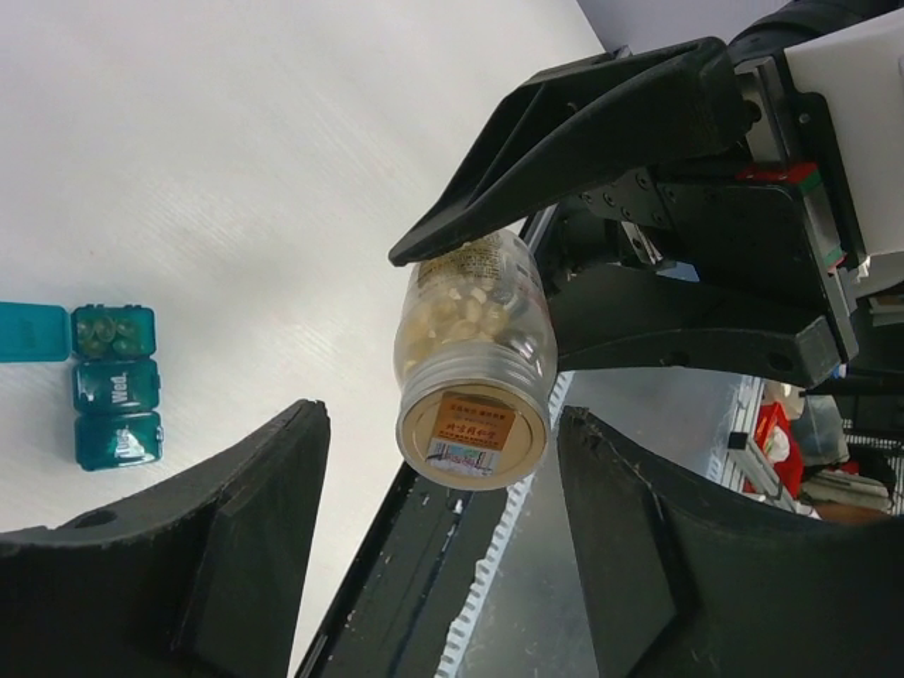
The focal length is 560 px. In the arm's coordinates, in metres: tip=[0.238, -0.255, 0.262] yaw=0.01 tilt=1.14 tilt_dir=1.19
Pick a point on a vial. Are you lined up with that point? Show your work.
Vial: pixel (475, 339)
Spot straight below the gripper: (440, 409)
Gap right in the image ~ 0.005 m
Gap up in the image ~ 0.019 m
Image right, in the arm's axes = (cos(yaw), sin(yaw)) = (cos(0.01), sin(0.01)) = (1.000, 0.010)
Image up, in the arm's axes = (-sin(yaw), cos(yaw)) = (-0.010, 1.000)
Move = gap right * image right + gap up * image up = 0.005 * (1.000, 0.010) + 0.019 * (-0.010, 1.000) = (0.005, 0.019) m
Target = tip + move = (0.238, -0.255) + (0.005, 0.019) = (0.243, -0.236) m
Distance to move = sqrt(0.005**2 + 0.019**2) = 0.01965 m
Lined up (within 0.02 m)? 0.01965 < 0.02, so yes
